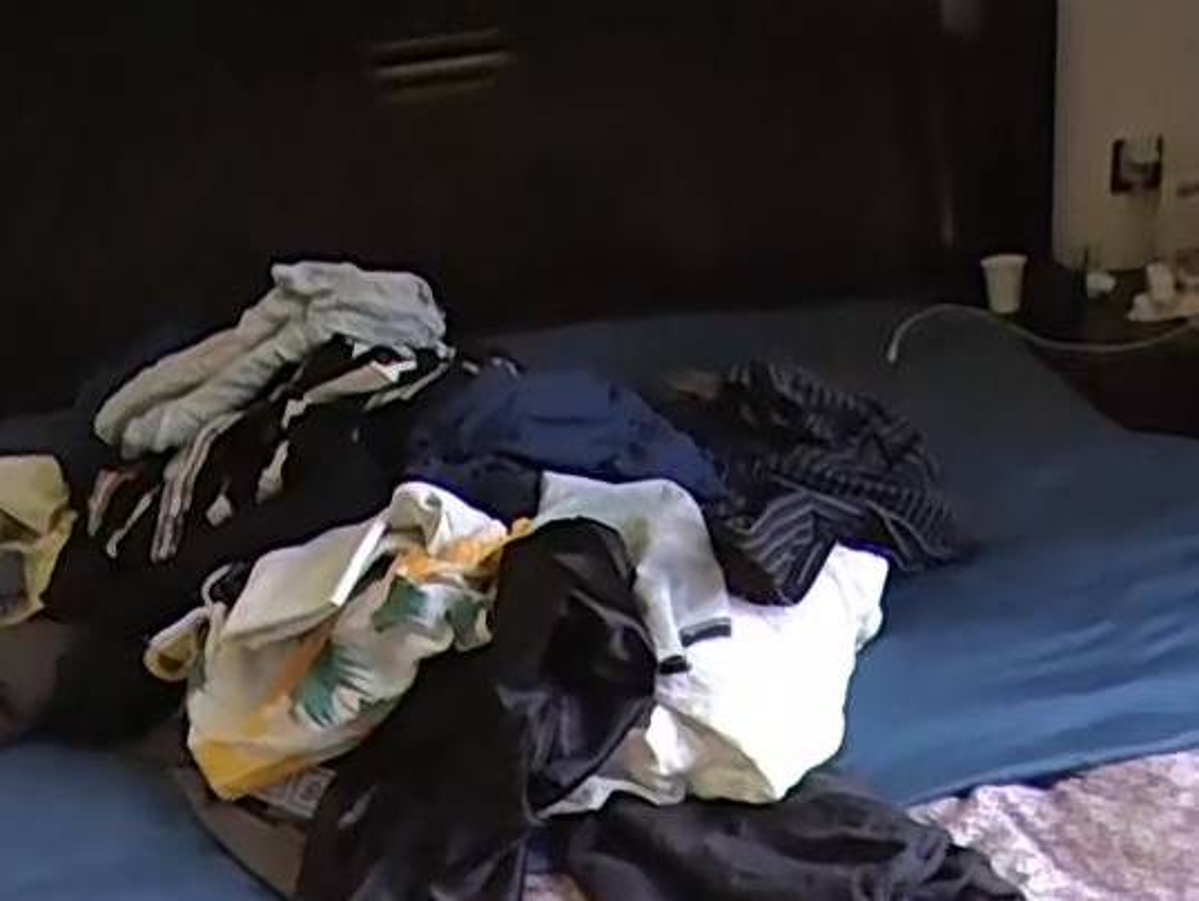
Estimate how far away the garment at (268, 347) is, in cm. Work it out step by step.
Opposite edges: (95, 416), (431, 287)
True size ~ 31.2 cm
Size in pixels = sqrt((431 - 95)**2 + (416 - 287)**2) = 360 px
Focal length ~ 1240 px
Distance = focal length * true size / size in pixels = 1240 * 31.2 / 360 = 107.5 cm
